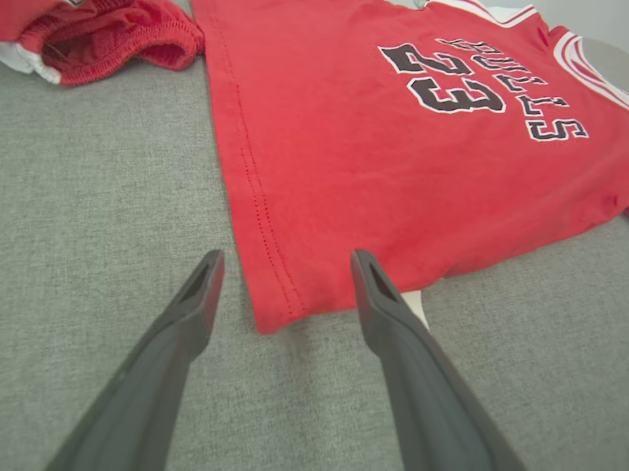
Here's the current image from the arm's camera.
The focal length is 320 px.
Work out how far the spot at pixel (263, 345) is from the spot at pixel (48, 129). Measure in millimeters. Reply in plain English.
The distance separating the spot at pixel (263, 345) and the spot at pixel (48, 129) is roughly 152 mm.
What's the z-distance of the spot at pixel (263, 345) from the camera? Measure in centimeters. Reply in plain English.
From the viewpoint of this photo, the spot at pixel (263, 345) is 12.6 cm away.
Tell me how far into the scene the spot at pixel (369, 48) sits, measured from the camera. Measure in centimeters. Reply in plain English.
The camera sees the spot at pixel (369, 48) at a depth of 24.8 cm.
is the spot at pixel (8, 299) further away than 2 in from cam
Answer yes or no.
Yes.
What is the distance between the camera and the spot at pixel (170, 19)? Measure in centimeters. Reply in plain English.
From where the picture was taken, the spot at pixel (170, 19) is about 16.9 cm away.
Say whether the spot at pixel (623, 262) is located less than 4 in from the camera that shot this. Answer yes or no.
No.
